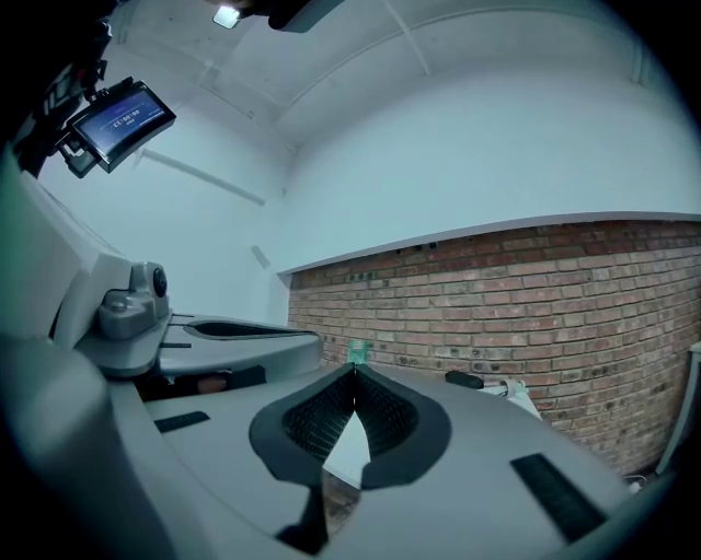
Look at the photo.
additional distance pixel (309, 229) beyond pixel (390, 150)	33 cm
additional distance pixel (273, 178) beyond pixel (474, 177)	95 cm
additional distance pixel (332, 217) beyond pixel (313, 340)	97 cm
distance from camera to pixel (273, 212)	154 cm
